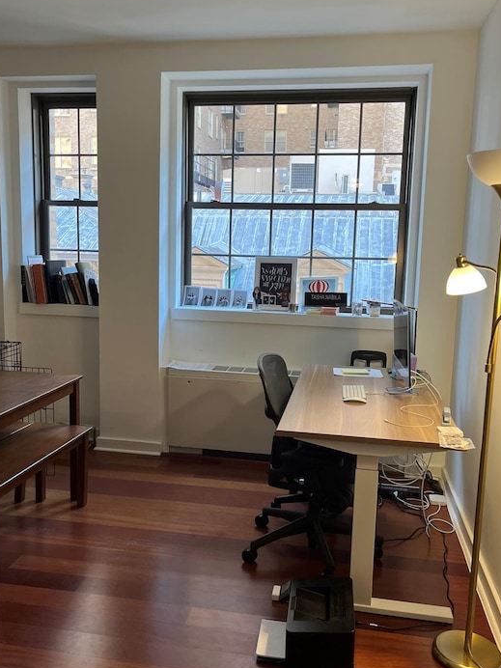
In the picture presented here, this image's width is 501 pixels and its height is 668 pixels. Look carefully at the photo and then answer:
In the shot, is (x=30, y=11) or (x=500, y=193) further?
(x=30, y=11)

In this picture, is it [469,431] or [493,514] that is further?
[469,431]

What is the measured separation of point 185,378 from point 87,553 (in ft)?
5.05

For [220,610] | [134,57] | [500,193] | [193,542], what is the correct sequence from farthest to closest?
[134,57], [193,542], [220,610], [500,193]

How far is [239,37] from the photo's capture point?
3670 millimetres

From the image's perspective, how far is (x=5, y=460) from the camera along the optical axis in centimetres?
271

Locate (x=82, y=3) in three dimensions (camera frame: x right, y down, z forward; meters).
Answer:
(-0.95, -1.86, 3.17)

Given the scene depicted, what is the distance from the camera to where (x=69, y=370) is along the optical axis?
4.39m

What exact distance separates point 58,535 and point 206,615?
3.33 ft

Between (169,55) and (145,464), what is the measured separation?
2797 millimetres

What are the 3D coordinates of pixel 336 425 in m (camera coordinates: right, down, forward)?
(0.36, 0.39, 2.45)

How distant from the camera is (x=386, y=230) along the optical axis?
4.07 metres

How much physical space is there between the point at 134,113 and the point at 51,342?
1813 mm

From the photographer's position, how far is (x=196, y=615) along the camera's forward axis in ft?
7.76

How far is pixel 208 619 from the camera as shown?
234 cm

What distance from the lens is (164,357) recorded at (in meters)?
4.19

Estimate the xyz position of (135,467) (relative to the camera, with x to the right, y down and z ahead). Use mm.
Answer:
(-792, 920, 3914)

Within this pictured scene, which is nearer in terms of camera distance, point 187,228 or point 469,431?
point 469,431

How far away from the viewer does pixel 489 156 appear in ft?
6.33

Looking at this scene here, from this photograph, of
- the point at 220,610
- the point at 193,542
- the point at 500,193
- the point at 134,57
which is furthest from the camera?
the point at 134,57

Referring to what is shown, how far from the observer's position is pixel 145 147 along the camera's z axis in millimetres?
3884

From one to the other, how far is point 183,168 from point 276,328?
4.54 feet

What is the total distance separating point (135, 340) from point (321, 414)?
190cm
